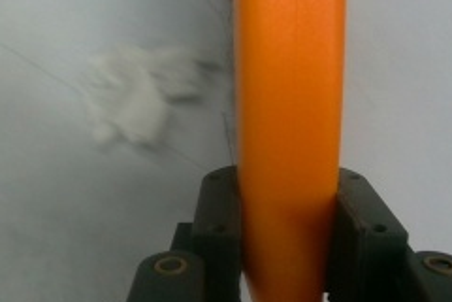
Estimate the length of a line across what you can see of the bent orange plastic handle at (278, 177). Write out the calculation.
Physical size ≈ 2.1 cm
Edges: (240, 177), (336, 177)
Size in the image = 336 − 240 = 96 px
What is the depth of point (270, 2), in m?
0.079
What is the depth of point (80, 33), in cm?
14.4
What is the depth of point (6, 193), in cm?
14.6
